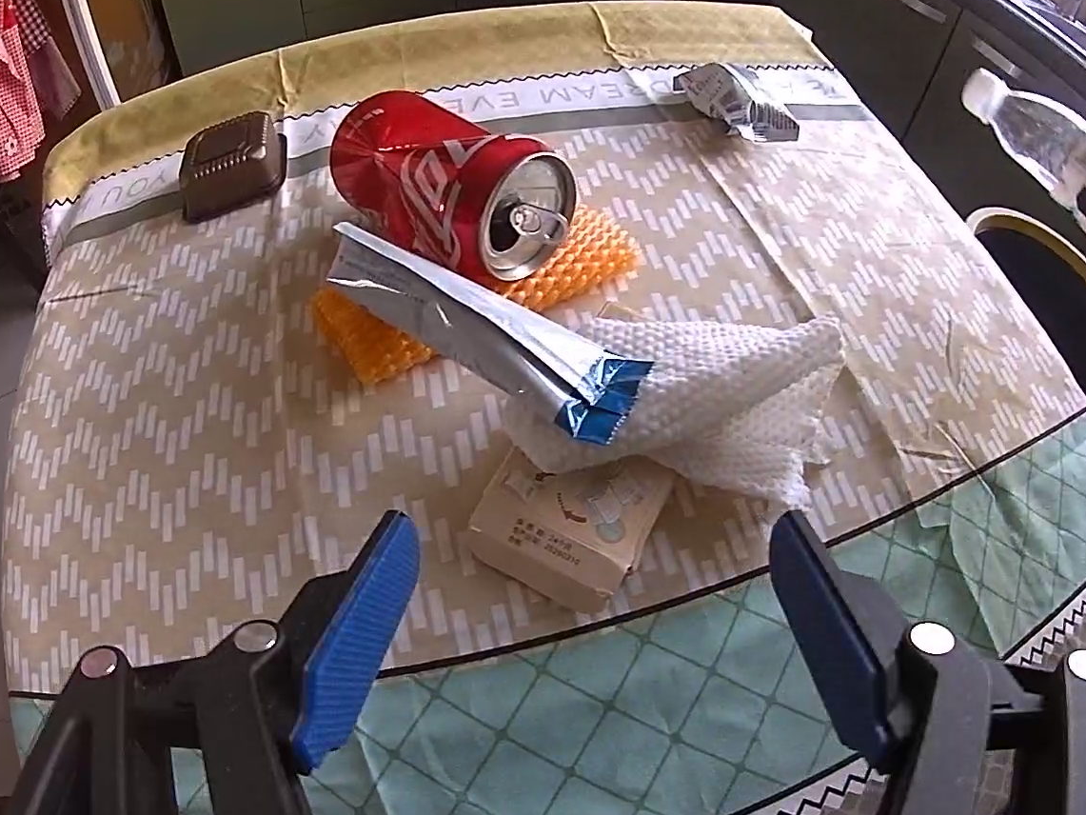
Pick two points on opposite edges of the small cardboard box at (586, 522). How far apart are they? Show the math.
Actual span ≈ 5.6 cm
Edges: (493, 476), (640, 549)
Span in pixels = √((640 - 493)² + (549 - 476)²) = 164 px
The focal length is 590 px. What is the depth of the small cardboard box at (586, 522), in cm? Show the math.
Depth = focal length · actual span / span in pixels = 590 · 5.6 / 164 = 20.1 cm
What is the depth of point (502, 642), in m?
0.182
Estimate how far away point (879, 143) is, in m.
0.381
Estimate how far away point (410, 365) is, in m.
0.227
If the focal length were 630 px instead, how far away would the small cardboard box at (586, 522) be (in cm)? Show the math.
Depth = focal length · actual span / span in pixels = 630 · 5.6 / 164 = 21.5 cm
